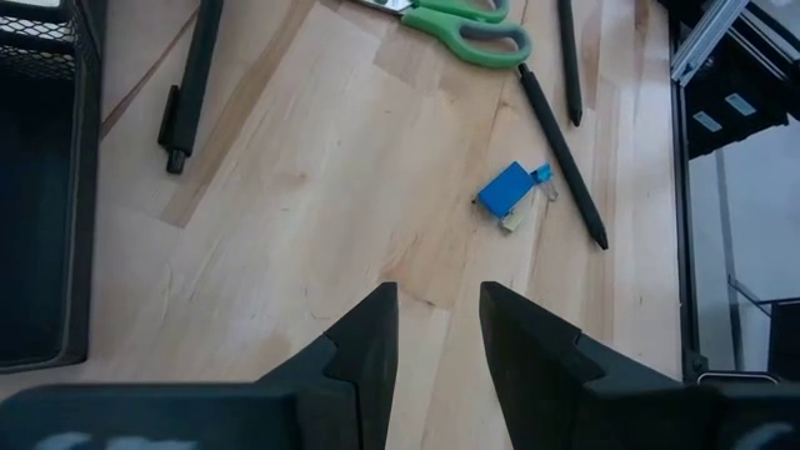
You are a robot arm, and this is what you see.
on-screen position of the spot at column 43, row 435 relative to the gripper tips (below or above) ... below
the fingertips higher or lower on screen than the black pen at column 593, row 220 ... lower
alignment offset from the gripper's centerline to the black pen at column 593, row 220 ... 0.12 meters to the right, then 0.03 meters down
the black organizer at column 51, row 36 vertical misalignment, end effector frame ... 0.07 meters up
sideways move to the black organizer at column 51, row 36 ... 0.14 meters to the left
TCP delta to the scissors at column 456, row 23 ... 0.02 meters to the right, then 0.09 meters up, then 0.21 meters forward
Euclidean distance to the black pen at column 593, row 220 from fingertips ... 0.21 meters
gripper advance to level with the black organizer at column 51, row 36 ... 0.06 meters
